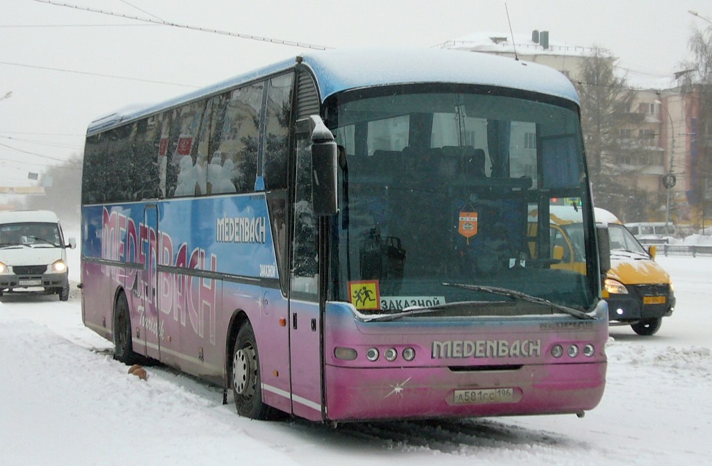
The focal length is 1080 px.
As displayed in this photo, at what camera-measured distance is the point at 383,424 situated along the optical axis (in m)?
9.91

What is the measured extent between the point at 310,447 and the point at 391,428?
1.34m

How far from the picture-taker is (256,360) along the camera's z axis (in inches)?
389

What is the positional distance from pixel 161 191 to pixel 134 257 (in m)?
1.66

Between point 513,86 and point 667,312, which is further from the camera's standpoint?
point 667,312

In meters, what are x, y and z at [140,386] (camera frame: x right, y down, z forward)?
(-2.26, 1.61, 11.30)

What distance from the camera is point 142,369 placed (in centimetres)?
1316

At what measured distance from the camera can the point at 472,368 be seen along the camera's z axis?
27.1 ft

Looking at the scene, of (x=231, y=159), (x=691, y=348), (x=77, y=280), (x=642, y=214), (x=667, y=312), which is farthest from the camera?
(x=642, y=214)

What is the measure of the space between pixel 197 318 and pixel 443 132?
438 centimetres

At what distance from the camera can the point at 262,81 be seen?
1012 centimetres

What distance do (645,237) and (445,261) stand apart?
57.7m

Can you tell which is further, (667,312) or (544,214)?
(667,312)

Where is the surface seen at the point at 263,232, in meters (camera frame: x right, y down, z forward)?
(-0.83, -0.01, 9.69)

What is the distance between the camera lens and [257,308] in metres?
9.79

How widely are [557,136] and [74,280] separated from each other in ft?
105

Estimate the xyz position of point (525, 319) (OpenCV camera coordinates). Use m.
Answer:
(1.30, 0.66, 8.31)

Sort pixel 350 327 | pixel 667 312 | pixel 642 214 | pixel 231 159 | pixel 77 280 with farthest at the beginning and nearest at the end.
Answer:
pixel 642 214
pixel 77 280
pixel 667 312
pixel 231 159
pixel 350 327

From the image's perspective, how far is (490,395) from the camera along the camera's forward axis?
8305 millimetres

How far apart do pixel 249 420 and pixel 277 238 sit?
1771 mm

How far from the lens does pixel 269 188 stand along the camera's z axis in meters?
9.59

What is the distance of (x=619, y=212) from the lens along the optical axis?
2904 inches
